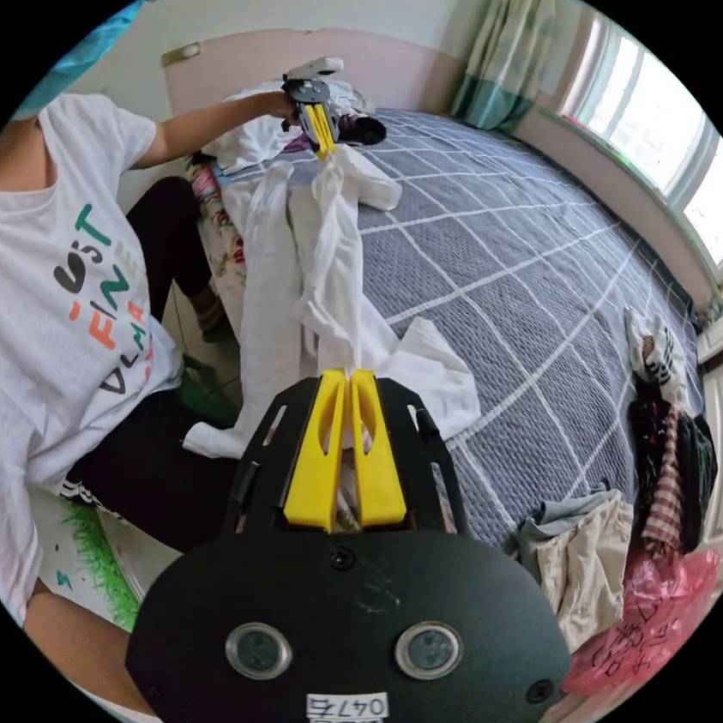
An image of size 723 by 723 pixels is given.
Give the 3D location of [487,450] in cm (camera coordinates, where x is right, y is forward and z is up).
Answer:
(17.4, 29.2, -12.1)

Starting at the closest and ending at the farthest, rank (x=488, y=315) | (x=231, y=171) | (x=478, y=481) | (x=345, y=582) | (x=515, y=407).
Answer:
1. (x=345, y=582)
2. (x=478, y=481)
3. (x=515, y=407)
4. (x=488, y=315)
5. (x=231, y=171)

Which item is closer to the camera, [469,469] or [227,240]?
[469,469]

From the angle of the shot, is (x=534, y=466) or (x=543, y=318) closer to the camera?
(x=534, y=466)

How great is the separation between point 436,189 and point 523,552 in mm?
807

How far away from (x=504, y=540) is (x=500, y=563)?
32.2 cm

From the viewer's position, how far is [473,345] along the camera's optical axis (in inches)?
13.97

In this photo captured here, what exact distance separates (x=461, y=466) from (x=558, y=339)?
13.21 inches

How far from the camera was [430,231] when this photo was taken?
0.461m

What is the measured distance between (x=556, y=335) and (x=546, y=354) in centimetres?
6.5

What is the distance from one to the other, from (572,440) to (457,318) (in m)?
0.296

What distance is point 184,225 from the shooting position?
0.468m

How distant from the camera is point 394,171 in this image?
1.880ft

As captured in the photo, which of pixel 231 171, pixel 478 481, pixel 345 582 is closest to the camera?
pixel 345 582

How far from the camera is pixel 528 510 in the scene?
25.7 cm

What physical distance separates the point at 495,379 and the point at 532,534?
9.18 inches

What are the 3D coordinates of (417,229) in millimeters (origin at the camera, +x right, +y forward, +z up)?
(117, 459, 278)

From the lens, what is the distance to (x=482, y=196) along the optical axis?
58.4 cm

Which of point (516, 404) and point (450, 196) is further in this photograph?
point (450, 196)

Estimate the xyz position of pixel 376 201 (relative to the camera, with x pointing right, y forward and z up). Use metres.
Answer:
(0.033, 0.450, 0.338)

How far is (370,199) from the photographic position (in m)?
0.443

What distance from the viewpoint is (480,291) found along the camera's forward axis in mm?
406

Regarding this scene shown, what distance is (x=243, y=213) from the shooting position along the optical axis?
15.75 inches
